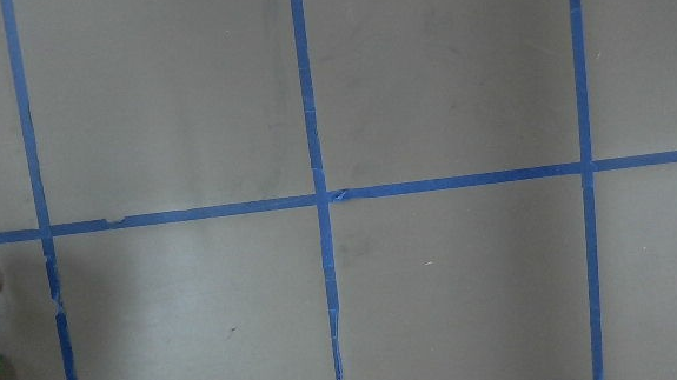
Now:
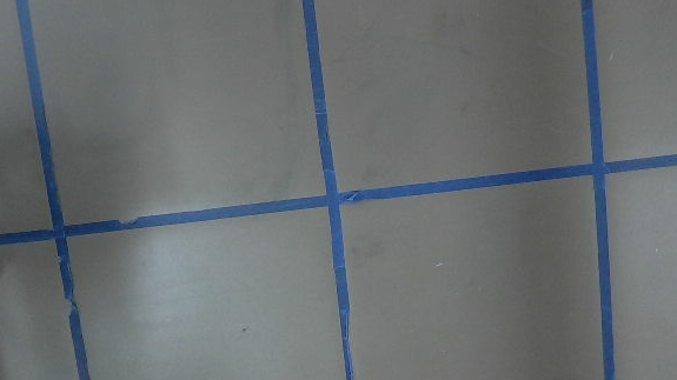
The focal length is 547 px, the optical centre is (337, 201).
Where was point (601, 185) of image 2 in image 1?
[589, 183]
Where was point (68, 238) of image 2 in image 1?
[54, 238]
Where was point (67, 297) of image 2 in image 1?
[54, 297]
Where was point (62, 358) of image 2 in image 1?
[49, 359]
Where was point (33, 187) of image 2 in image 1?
[19, 186]
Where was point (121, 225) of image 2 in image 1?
[108, 224]
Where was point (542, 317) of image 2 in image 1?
[531, 315]
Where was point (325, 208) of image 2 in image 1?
[314, 207]
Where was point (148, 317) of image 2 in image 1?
[136, 317]
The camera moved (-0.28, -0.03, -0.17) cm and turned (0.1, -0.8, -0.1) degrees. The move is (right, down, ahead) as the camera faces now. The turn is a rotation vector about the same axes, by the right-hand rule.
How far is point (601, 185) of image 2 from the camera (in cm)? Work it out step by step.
In image 1: (589, 183)
Lens distortion: small
Corrected for the turn = (589, 183) rotated by (-0.1, 0.8, 0.1) degrees = (598, 184)
Disparity in x = 598 - 601 = -3 px, too small to triangulate
Depth by eye ≈ 48.1 cm
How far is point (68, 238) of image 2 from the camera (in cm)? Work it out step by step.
In image 1: (54, 238)
Lens distortion: small
Corrected for the turn = (54, 238) rotated by (-0.1, 0.8, 0.1) degrees = (64, 238)
Disparity in x = 64 - 68 = -4 px, too small to triangulate
Depth by eye ≈ 48.2 cm
